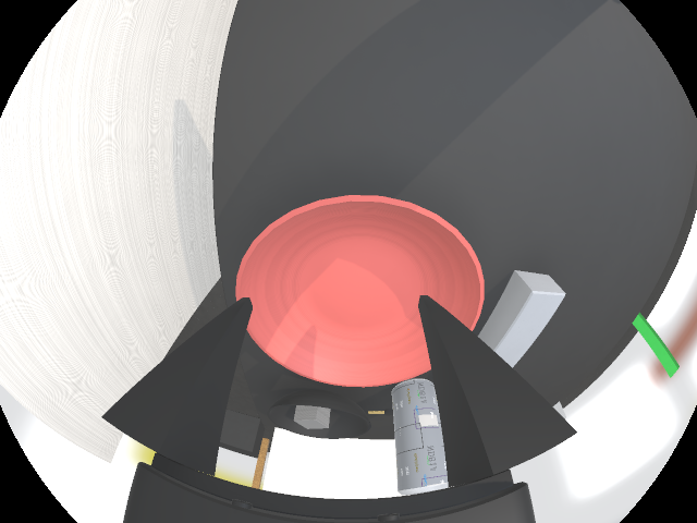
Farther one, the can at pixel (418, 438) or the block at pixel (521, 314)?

The can.

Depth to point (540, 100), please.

3.7 inches.

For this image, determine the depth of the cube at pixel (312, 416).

9.6 inches.

